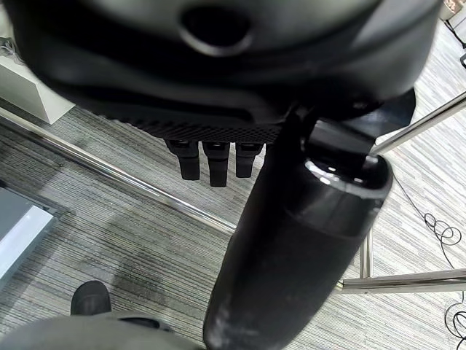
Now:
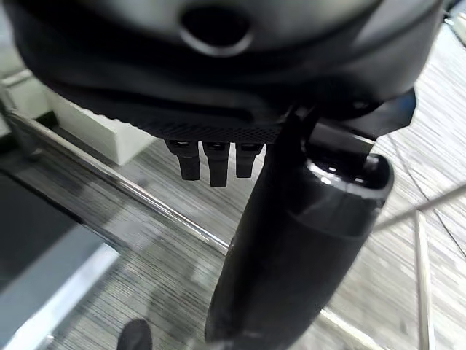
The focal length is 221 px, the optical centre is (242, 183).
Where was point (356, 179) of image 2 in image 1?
on the gripper
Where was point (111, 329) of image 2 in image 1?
[61, 294]
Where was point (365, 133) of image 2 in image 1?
on the gripper
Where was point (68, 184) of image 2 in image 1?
out of view
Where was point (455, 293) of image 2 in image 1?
[395, 232]
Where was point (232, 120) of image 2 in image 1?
on the gripper
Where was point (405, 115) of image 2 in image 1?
on the gripper
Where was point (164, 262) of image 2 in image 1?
[116, 225]
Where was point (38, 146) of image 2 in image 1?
out of view
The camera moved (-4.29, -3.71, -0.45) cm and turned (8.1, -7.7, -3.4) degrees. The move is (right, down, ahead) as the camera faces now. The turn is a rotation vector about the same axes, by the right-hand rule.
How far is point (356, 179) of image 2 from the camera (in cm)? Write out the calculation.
Match in image 1: it moves with the camera, so can't triangulate
Estimated depth: about 5.4 cm
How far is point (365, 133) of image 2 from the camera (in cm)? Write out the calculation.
Match in image 1: it moves with the camera, so can't triangulate
Estimated depth: about 6.1 cm
